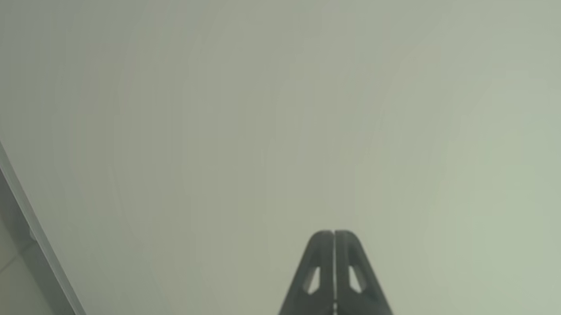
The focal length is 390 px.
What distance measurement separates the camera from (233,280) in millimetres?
745

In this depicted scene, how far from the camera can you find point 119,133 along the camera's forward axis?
0.65 m

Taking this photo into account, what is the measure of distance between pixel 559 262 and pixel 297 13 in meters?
0.68

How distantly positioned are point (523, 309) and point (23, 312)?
3.272 ft

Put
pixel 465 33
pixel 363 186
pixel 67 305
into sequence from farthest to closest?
pixel 67 305, pixel 363 186, pixel 465 33

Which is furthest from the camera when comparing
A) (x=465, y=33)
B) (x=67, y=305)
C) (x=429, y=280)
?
(x=67, y=305)

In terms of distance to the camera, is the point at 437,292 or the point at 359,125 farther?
the point at 437,292

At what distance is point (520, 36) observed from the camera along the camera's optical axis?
1.816ft

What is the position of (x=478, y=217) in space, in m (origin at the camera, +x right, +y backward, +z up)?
(0.362, -0.662, -0.106)

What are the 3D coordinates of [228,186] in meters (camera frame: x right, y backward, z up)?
(-0.085, -0.671, -0.051)

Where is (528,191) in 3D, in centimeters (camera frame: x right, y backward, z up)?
(44.4, -63.7, -5.7)

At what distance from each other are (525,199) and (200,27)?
1.994 ft

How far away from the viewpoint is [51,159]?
0.67 m

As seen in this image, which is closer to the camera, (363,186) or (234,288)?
(363,186)

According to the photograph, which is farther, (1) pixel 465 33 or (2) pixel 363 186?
(2) pixel 363 186

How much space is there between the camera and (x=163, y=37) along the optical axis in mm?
594

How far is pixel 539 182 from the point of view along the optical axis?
24.83 inches

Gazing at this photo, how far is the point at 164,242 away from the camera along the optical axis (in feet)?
2.36

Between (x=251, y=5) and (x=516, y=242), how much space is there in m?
0.62

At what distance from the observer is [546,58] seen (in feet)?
1.84

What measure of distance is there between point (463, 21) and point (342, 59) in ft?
0.59

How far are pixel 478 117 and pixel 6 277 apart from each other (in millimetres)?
865

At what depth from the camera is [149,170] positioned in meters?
0.67
